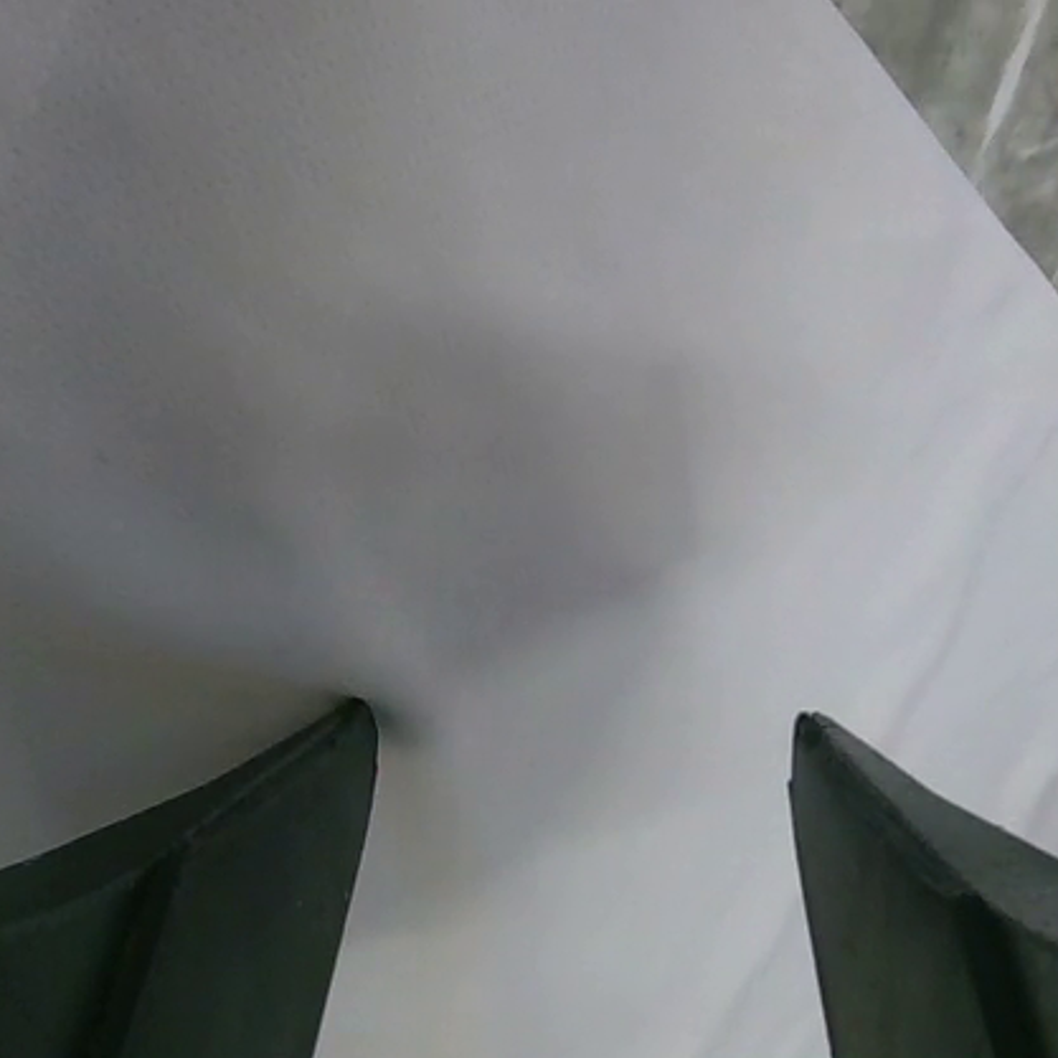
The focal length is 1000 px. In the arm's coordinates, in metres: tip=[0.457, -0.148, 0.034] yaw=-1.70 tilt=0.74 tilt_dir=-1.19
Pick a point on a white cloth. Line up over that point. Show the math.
White cloth: pixel (554, 376)
Going straight down, the gripper lands at: (502, 669)
Error right in the picture ≈ 0.011 m
Error up in the picture ≈ 0.048 m
Picture right, in the arm's axes = (cos(yaw), sin(yaw)) = (cos(-1.70), sin(-1.70)) = (-0.129, -0.992)
Picture up, in the arm's axes = (-sin(yaw), cos(yaw)) = (0.992, -0.129)
Move = error right * picture right + error up * picture up = 0.011 * (-0.129, -0.992) + 0.048 * (0.992, -0.129) = (0.046, -0.017) m
New position = tip + move = (0.457, -0.148) + (0.046, -0.017) = (0.503, -0.165) m
Distance to move = sqrt(0.046^2 + (-0.017)^2) = 0.049 m
Lined up before the move (within 0.02 m)? 0.049 >= 0.02, so no
